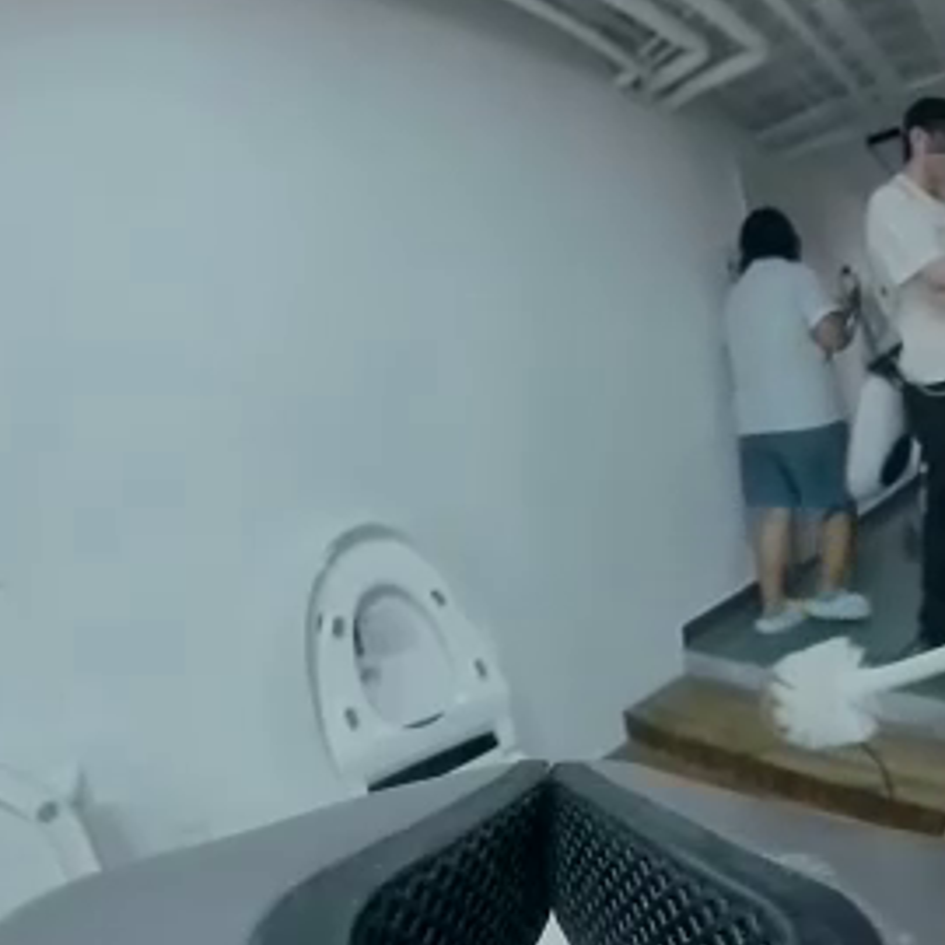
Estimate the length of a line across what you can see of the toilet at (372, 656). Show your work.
True size ≈ 37.9 cm
Edges: (309, 672), (479, 630)
Size in pixels = sqrt((479 - 309)^2 + (672 - 630)^2) = 175 px
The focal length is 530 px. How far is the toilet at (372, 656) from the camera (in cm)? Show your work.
Depth = focal length * true size / size in pixels = 530 * 37.9 / 175 = 114.8 cm
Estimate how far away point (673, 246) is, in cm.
195.5
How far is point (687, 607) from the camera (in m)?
1.98
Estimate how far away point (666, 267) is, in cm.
192.2
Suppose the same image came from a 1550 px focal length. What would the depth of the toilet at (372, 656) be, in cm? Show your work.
Depth = focal length * true size / size in pixels = 1550 * 37.9 / 175 = 335.7 cm
